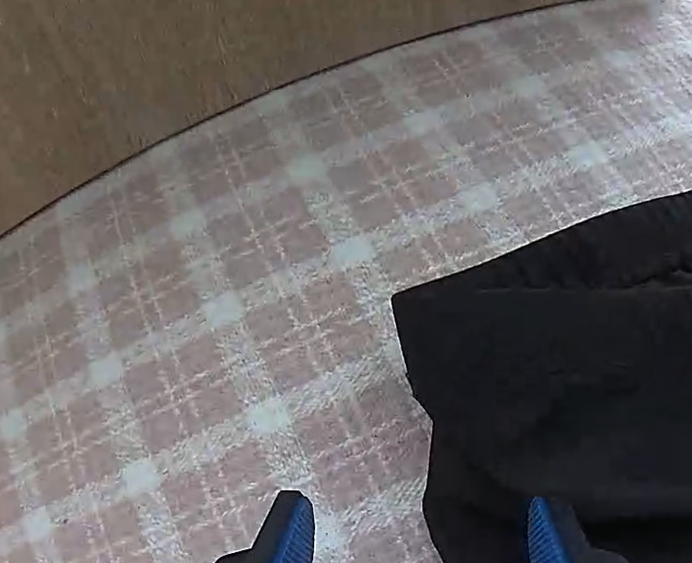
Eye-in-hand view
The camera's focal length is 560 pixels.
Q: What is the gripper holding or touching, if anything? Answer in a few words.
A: Nothing clearly held
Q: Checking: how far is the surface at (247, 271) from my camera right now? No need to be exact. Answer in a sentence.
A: It's about 17 centimeters away.
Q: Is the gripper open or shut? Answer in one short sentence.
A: The gripper is open.
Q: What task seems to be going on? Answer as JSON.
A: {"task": "manipulating or folding a piece of fabric"}
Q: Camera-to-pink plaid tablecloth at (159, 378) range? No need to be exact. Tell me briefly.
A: About 16 centimeters from the camera.
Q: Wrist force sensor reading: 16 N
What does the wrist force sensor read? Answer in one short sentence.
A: The wrist force sensor reads 16 N.
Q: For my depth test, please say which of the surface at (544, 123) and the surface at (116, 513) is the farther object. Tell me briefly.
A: the surface at (544, 123)
